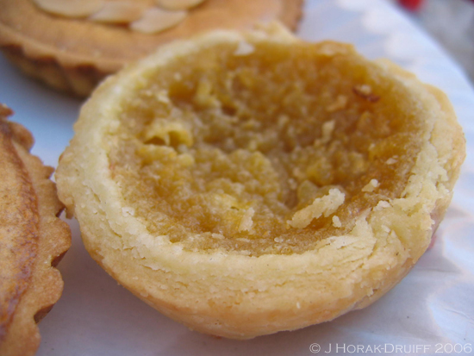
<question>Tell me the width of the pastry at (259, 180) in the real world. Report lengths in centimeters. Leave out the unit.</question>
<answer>7.1</answer>
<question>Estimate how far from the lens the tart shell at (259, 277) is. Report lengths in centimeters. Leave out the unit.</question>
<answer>10.3</answer>
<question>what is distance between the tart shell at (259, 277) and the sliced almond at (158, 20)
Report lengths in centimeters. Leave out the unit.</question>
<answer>9.6</answer>
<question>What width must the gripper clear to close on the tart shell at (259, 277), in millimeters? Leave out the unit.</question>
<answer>59</answer>
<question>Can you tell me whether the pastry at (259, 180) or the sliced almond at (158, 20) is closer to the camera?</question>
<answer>pastry</answer>
